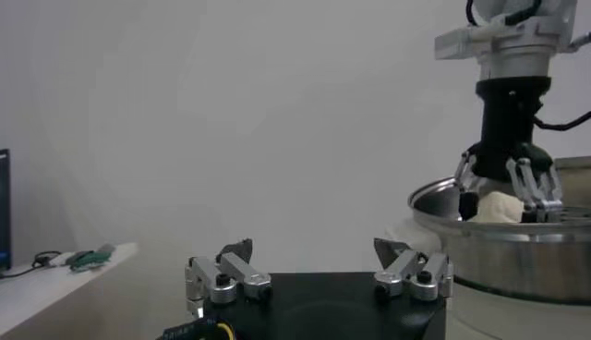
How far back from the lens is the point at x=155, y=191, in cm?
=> 71.9 centimetres
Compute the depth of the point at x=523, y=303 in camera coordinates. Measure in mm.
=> 278 millimetres
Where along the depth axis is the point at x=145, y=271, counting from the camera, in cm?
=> 74.0 centimetres
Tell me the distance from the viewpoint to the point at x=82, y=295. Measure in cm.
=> 75.7 centimetres
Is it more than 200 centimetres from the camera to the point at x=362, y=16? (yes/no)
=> No
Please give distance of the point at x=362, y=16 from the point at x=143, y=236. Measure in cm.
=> 71.1 centimetres
